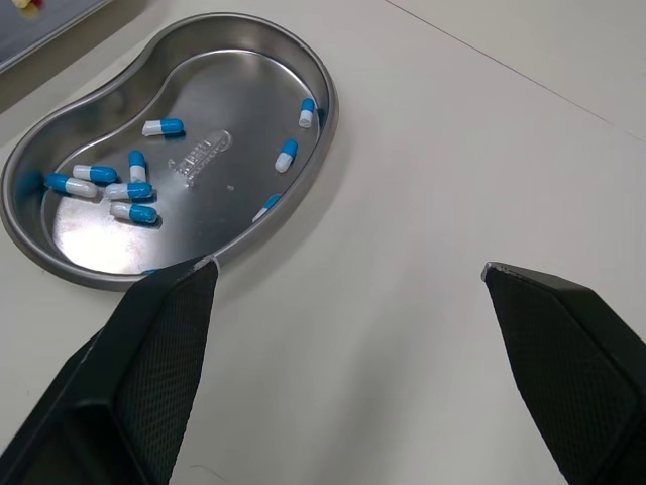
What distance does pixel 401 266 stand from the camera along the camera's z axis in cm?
20.5

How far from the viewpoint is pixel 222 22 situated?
0.228 m

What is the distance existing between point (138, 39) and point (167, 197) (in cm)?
11.6

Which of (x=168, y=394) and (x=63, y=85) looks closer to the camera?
(x=168, y=394)

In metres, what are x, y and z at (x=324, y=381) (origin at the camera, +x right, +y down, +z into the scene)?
(0.000, 0.061, 0.176)

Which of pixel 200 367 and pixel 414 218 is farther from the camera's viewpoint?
pixel 414 218

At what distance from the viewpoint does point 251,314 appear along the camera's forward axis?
0.184m

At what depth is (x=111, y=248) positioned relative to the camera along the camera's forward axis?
0.184 metres

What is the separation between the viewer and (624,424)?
57 mm

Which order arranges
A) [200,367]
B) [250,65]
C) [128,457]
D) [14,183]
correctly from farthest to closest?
[250,65] → [14,183] → [200,367] → [128,457]

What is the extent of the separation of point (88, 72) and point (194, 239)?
0.415ft

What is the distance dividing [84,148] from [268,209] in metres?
0.103

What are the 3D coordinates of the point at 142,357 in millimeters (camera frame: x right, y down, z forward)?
(-28, 17, 60)

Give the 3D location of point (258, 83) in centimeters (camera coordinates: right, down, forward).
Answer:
(-4.0, -9.8, 24.1)

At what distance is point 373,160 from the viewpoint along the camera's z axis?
232 millimetres

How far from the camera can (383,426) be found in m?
0.173

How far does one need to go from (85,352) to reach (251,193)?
0.510 feet

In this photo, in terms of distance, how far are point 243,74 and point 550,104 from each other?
213 millimetres

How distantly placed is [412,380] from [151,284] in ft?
0.463

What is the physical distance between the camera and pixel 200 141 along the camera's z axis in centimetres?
21.9

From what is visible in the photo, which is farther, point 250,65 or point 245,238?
point 250,65

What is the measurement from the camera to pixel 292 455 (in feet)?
0.525

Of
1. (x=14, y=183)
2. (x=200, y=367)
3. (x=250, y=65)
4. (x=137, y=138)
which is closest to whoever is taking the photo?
(x=200, y=367)
